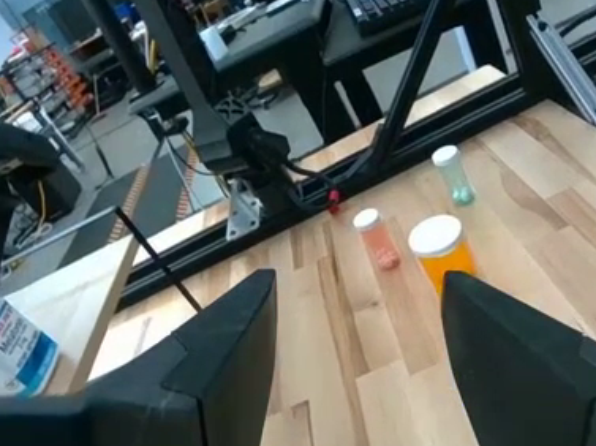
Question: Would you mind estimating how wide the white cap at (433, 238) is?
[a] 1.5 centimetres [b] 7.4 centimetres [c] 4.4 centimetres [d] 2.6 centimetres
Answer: [c]

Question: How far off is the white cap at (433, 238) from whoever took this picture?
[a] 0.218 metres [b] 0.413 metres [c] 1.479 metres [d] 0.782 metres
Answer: [b]

